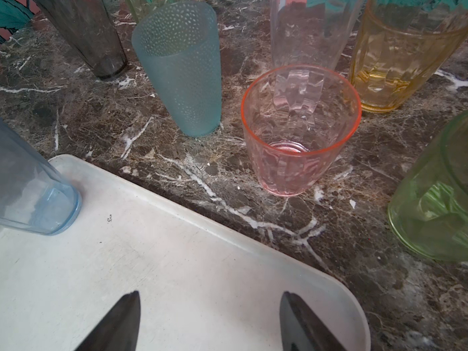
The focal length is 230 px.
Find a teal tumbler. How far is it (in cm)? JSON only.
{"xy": [176, 36], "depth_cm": 23.1}
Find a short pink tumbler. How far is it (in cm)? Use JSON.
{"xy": [300, 102], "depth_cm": 20.5}
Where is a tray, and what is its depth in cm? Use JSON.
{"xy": [31, 289], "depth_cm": 23.3}
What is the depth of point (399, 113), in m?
0.251
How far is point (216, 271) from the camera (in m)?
0.208
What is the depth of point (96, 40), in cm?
32.3
